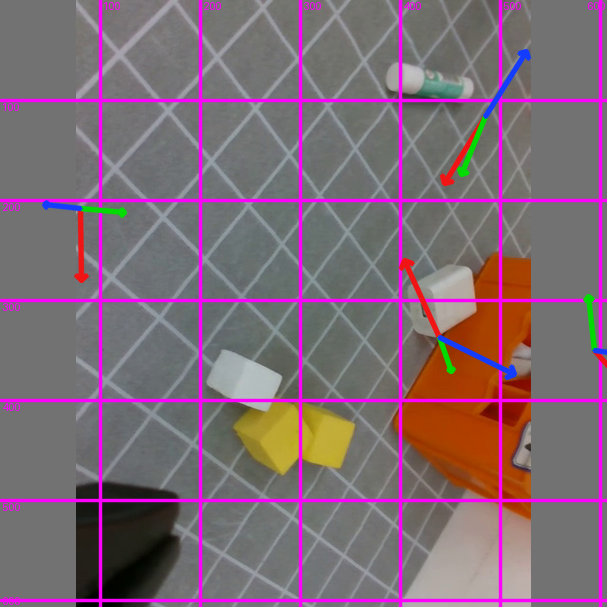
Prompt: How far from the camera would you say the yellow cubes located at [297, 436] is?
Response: 40.3cm.

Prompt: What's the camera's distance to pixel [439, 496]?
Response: 58.2cm.

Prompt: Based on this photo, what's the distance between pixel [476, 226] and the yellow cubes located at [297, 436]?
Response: 27.4cm.

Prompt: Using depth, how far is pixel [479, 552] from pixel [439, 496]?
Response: 6.1cm.

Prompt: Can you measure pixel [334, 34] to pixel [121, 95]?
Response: 16.8cm.

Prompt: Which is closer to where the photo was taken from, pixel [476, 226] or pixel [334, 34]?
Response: Pixel [334, 34].

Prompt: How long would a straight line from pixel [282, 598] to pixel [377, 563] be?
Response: 11.1cm.

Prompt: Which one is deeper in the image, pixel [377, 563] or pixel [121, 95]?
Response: Pixel [377, 563].

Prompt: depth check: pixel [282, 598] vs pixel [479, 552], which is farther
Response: Pixel [479, 552].

